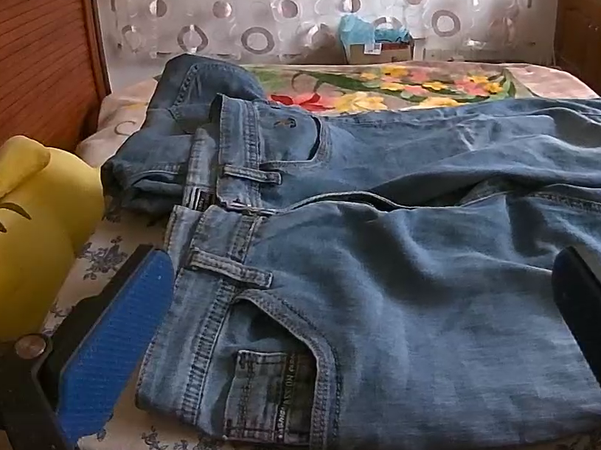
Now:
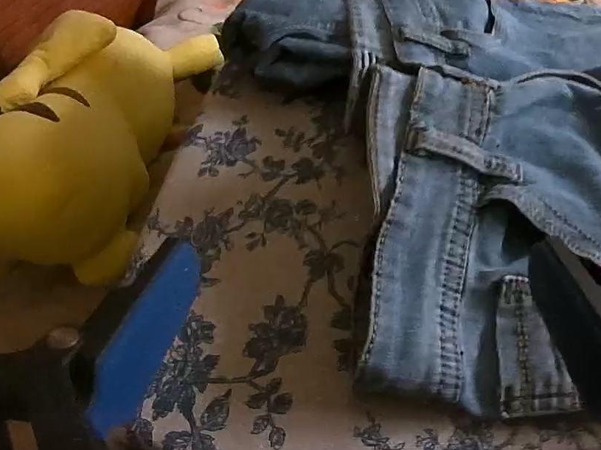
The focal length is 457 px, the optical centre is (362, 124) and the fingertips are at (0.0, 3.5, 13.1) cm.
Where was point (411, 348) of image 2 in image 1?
[166, 387]
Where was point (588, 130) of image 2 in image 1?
[355, 240]
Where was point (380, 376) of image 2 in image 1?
[146, 401]
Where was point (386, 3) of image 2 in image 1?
[221, 143]
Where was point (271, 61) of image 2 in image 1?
[131, 198]
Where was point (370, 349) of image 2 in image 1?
[139, 384]
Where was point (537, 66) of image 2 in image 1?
[342, 184]
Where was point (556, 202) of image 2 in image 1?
[295, 301]
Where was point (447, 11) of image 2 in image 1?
[273, 144]
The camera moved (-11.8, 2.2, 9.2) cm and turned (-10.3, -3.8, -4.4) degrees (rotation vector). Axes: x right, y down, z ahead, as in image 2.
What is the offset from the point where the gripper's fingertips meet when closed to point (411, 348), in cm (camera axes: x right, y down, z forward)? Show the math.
Same point in image 1: (166, 387)
Lens distortion: too large to triangulate
Estimated depth: about 14.2 cm
Right of the camera: about 1.7 cm
Down from the camera: about 7.6 cm
Offset = (right, down, depth) - fingertips = (1.7, 7.6, 14.2) - (0.0, 3.5, 13.1) = (1.7, 4.1, 1.1) cm
Between the fingers? no
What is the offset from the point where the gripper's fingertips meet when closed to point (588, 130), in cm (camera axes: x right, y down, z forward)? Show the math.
Same point in image 1: (355, 240)
Lens distortion: too large to triangulate
Estimated depth: about 23.9 cm
Right of the camera: about 13.0 cm
Down from the camera: about 0.3 cm
Offset = (right, down, depth) - fingertips = (13.0, 0.3, 23.9) - (0.0, 3.5, 13.1) = (13.0, -3.2, 10.8) cm
Between the fingers? no
